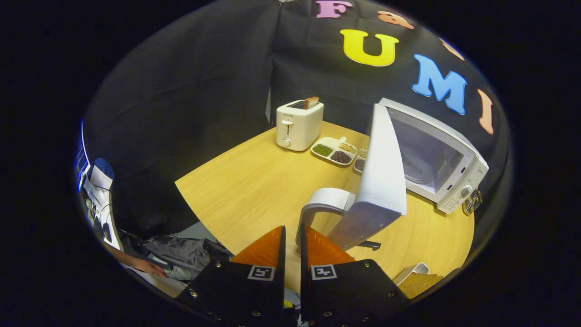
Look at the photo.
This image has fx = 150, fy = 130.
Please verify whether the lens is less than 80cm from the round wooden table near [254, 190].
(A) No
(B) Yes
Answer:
B
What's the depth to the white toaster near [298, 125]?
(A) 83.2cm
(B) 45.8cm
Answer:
B
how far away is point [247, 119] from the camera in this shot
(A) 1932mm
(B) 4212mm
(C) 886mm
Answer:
C
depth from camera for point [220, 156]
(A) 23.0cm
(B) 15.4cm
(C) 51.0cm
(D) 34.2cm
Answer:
C
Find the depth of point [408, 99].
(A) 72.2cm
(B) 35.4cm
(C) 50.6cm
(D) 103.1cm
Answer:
C
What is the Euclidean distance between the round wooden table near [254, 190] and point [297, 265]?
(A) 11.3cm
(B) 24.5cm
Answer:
B
